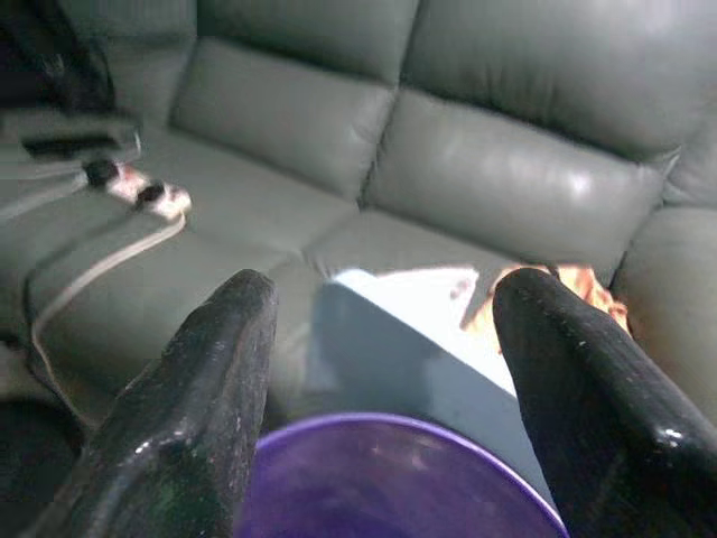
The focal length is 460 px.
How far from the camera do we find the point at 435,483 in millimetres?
373

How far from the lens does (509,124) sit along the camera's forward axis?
0.909 m

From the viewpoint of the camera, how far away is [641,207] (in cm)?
87.9

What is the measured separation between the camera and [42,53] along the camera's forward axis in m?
0.945

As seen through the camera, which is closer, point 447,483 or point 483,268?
point 447,483

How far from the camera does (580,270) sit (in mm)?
810

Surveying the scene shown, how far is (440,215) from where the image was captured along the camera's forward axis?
3.094ft

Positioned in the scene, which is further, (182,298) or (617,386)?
(182,298)

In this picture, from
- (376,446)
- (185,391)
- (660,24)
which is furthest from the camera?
(660,24)

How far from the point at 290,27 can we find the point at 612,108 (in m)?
0.670

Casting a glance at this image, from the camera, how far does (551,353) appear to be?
76 millimetres

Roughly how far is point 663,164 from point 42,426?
50.35 inches

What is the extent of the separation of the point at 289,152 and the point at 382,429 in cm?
76.5

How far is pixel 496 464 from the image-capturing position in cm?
34.9

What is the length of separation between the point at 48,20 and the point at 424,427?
1.129 m

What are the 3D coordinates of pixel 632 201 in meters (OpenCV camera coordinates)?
(0.535, -0.122, 0.873)

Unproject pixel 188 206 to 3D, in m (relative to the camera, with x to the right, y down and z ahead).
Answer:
(-0.296, -0.103, 0.811)

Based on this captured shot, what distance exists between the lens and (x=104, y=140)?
0.918 meters

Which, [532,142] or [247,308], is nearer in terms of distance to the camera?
[247,308]

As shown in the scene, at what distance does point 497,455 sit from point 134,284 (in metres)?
0.551

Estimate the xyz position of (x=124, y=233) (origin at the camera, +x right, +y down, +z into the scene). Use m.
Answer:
(-0.370, -0.050, 0.733)

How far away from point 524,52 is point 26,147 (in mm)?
954

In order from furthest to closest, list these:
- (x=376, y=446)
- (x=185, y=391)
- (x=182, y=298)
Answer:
(x=182, y=298) → (x=376, y=446) → (x=185, y=391)
